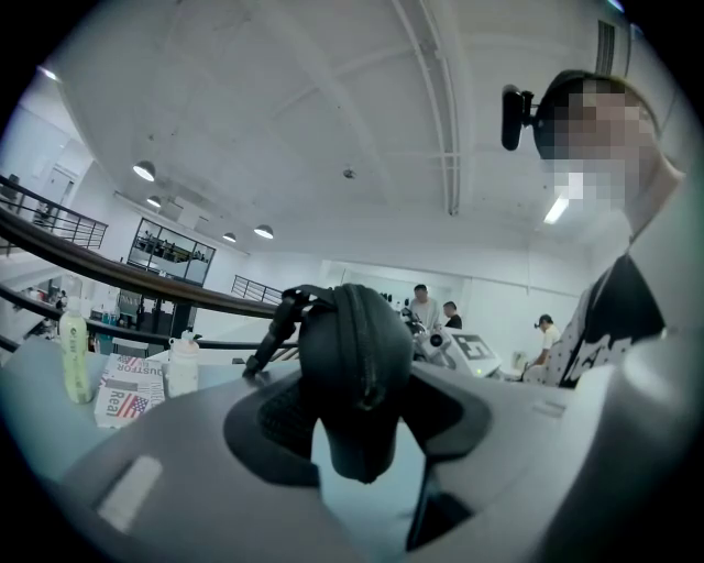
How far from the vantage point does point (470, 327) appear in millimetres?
2505

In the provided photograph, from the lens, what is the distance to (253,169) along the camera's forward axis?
3.11 meters

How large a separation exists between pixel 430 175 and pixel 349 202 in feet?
6.83

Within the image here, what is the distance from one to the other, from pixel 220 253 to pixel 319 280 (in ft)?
16.83

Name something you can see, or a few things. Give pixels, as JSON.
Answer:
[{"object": "glasses case", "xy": [358, 374]}]

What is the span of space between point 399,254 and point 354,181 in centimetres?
180.7

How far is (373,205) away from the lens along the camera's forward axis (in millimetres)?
3841

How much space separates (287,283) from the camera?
4.92m

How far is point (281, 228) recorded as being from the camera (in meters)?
5.26

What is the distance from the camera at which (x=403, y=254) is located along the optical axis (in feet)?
11.01

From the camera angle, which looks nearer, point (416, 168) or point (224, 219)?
point (416, 168)

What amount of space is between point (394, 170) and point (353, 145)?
33.34 inches

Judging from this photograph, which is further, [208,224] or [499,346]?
[208,224]

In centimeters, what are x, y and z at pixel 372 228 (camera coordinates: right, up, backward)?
(34.5, 121.9, -377.2)

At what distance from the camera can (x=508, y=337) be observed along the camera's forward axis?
84.44 inches

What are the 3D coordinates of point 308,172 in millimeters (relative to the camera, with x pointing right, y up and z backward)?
(-1047, 2311, -3098)

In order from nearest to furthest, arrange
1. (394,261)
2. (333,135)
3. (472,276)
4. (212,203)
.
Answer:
(333,135) → (472,276) → (394,261) → (212,203)

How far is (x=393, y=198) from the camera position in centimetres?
333.2
